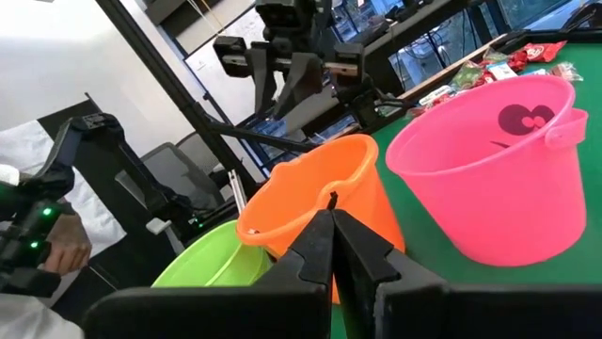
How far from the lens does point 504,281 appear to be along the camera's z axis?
250mm

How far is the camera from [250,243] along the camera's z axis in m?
0.268

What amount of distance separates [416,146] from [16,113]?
291.7 centimetres

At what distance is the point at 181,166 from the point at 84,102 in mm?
911

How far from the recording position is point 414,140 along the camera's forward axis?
0.324m

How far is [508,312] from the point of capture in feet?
0.118

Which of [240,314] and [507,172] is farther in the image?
[507,172]

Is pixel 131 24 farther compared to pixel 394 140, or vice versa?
pixel 131 24

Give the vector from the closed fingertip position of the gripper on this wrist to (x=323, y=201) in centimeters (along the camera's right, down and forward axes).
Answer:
(0.3, 0.5, 12.9)

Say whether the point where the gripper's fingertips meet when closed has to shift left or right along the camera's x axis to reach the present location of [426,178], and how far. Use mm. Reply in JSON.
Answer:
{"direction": "right", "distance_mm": 80}

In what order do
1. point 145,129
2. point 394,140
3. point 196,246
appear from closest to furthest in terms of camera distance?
point 394,140
point 196,246
point 145,129

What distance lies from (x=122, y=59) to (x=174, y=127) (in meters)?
0.735

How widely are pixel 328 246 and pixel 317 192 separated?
0.319 m

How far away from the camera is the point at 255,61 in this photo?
0.348 metres

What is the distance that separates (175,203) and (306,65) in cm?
71.1

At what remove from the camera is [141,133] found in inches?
108.50

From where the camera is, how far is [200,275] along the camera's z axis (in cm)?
40.3

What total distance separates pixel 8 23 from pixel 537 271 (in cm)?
335.7

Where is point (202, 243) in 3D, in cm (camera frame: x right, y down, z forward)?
(-14.1, 9.9, 41.4)

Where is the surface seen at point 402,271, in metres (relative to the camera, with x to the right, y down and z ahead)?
(0.020, 0.021, 0.063)

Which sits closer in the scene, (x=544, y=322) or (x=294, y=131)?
(x=544, y=322)

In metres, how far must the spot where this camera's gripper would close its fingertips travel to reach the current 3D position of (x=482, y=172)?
0.145

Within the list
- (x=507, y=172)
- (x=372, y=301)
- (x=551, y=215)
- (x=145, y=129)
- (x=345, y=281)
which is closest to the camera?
(x=372, y=301)

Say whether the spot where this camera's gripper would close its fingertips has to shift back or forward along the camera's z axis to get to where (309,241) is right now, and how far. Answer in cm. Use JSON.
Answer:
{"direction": "back", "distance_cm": 3.1}

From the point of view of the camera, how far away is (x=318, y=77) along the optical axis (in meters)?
0.354

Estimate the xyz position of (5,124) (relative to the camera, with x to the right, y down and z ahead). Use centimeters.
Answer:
(-212.8, -32.4, 213.6)

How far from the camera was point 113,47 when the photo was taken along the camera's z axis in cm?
271.3
